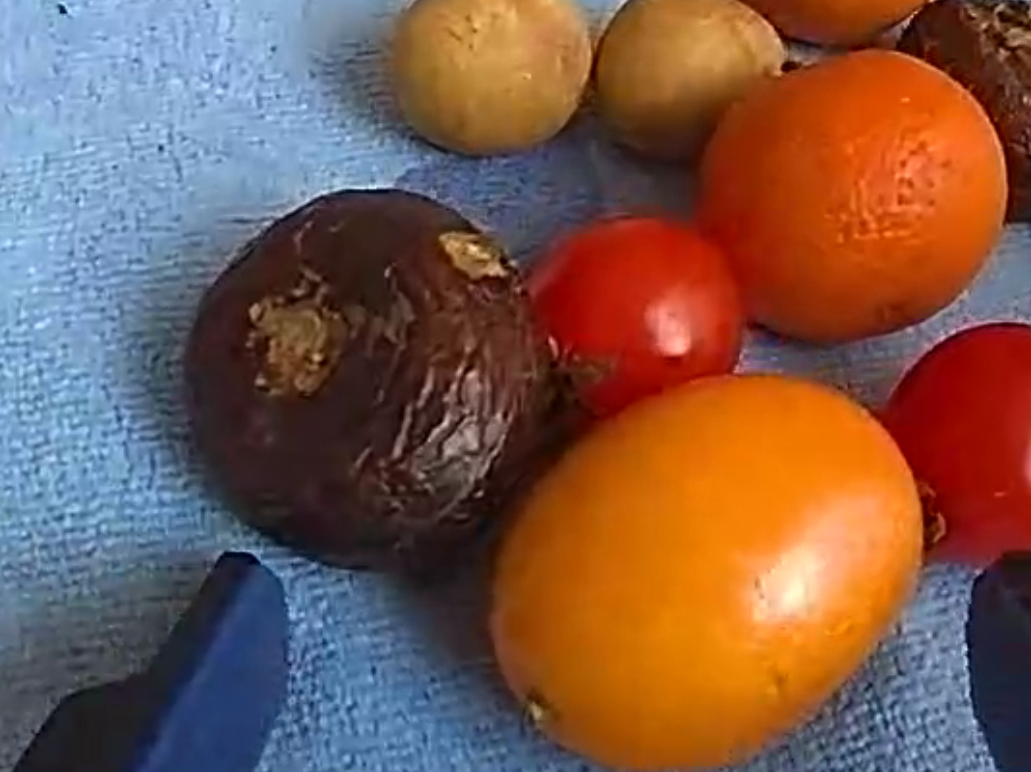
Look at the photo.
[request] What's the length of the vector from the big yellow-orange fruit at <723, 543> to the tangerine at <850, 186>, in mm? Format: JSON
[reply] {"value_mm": 50}
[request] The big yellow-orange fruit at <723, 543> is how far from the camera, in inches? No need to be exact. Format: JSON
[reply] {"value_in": 4}
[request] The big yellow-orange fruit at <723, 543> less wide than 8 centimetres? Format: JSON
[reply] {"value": true}
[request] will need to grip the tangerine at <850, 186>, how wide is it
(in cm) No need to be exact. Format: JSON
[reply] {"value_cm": 4}
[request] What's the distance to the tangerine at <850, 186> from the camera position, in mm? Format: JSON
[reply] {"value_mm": 135}
